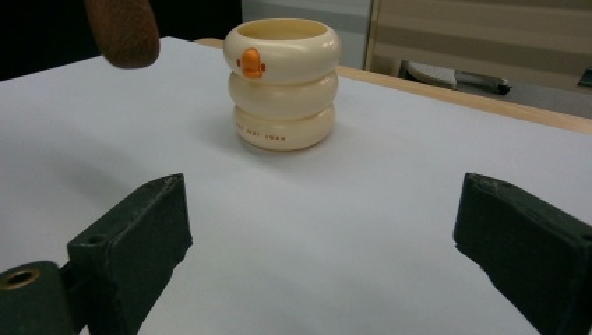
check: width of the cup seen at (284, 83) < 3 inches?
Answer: no
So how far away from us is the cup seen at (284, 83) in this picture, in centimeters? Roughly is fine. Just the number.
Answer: 24
